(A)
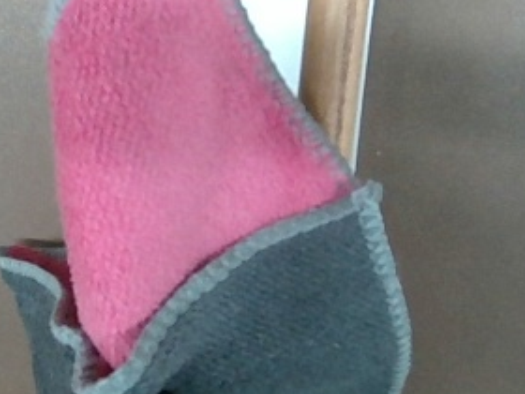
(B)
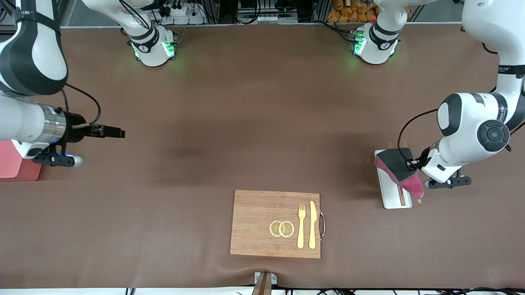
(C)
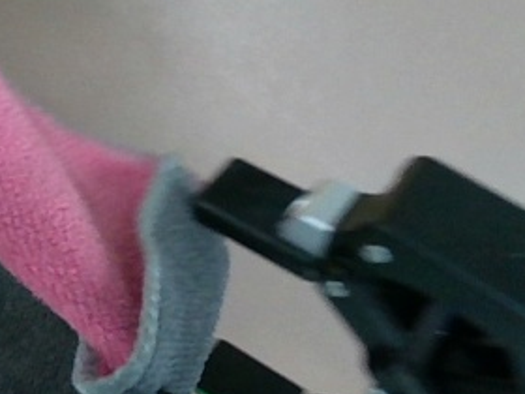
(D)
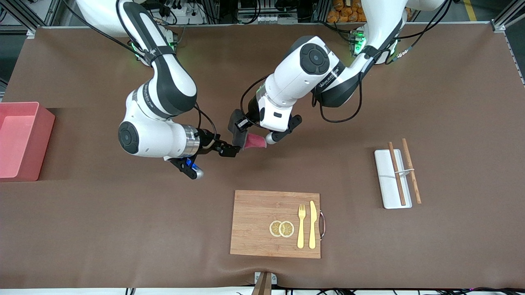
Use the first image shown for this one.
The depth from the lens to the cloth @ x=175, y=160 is 6 inches.
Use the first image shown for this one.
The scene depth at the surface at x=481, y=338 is 12 inches.
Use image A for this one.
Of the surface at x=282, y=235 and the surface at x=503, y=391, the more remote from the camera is the surface at x=503, y=391.
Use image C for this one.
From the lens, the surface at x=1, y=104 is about 6 inches away.
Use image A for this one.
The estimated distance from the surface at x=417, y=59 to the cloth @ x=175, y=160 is 6 inches.
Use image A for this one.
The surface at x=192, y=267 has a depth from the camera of 6 inches.
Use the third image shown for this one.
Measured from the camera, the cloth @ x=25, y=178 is 5 inches away.
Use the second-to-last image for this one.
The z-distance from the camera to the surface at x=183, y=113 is 19 inches.
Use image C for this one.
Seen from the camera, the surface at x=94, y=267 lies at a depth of 6 inches.
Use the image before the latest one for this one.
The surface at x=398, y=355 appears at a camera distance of 7 inches.
